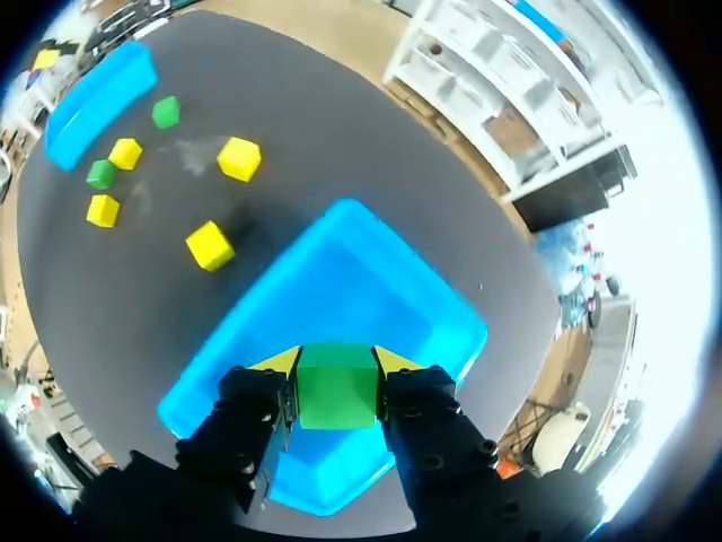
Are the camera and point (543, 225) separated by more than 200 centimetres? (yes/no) no
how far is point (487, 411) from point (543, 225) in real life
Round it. ~151 centimetres
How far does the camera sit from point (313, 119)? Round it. Roughly 25 centimetres.
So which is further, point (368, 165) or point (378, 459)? Point (368, 165), I'd say.
